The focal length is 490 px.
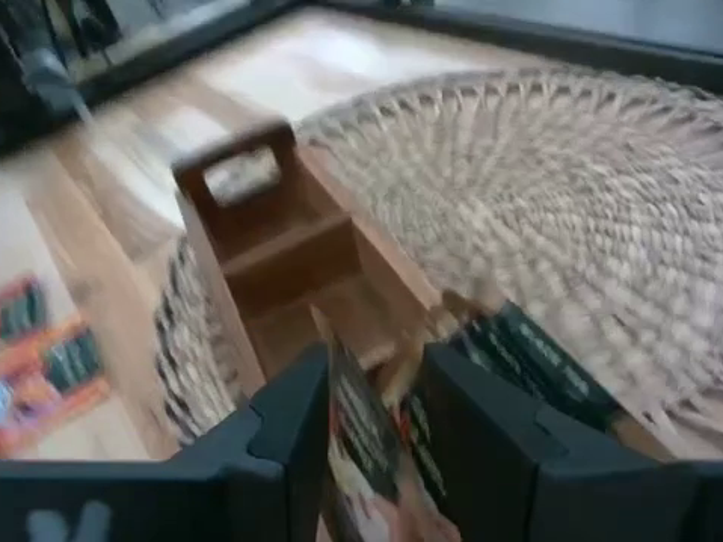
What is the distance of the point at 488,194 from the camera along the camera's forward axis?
294 mm

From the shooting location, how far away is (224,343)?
248mm

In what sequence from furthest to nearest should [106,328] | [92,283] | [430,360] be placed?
1. [92,283]
2. [106,328]
3. [430,360]

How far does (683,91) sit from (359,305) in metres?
0.270

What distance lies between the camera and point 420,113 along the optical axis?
0.375 metres

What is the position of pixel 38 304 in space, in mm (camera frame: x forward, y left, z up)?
(299, 208, -21)

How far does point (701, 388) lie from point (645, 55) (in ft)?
0.859

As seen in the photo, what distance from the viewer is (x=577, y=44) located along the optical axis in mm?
388

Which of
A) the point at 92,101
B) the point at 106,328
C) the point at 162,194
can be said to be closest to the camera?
the point at 106,328

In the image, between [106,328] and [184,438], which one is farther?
[106,328]

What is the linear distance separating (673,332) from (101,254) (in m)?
0.334

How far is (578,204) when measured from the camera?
27.5 centimetres

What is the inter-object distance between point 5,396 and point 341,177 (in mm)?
237

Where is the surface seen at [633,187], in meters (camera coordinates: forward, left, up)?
(0.277, -0.148, 0.045)

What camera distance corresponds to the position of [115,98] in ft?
1.708

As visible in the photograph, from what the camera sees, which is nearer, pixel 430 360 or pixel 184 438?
pixel 430 360

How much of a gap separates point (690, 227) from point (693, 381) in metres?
0.090

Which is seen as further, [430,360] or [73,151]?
[73,151]

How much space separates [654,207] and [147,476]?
288 mm

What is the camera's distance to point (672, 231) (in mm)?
251

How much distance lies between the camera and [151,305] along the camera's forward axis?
284mm

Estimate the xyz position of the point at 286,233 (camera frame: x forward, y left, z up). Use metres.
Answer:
(0.288, 0.045, 0.022)

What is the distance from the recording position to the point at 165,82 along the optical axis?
0.532 m
